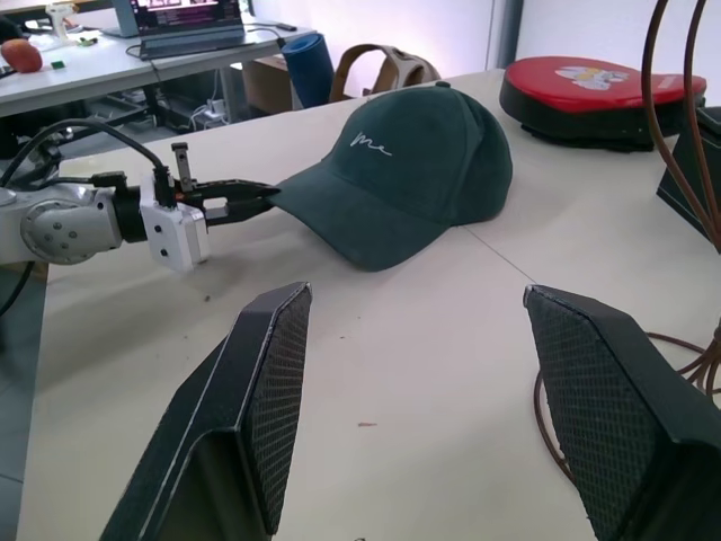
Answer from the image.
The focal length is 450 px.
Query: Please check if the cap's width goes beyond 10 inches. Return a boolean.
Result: false
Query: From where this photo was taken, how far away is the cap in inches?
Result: around 17.6 inches
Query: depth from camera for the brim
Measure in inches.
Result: around 16.9 inches
